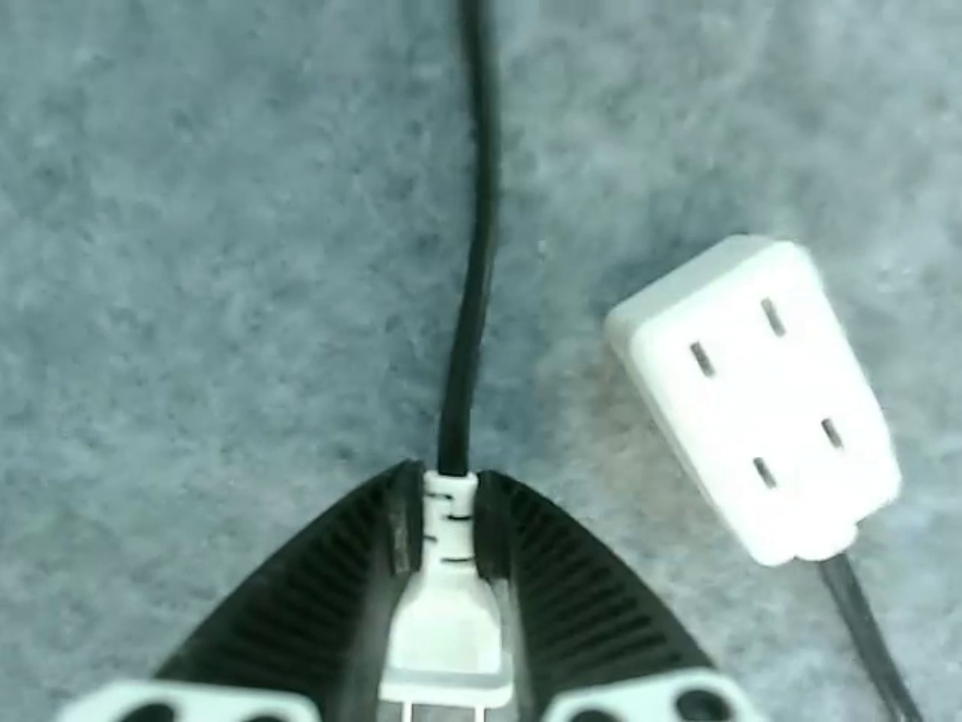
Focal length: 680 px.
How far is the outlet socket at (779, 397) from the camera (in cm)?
13.1
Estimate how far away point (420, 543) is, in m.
0.118
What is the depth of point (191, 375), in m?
0.147
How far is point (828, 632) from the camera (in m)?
0.161
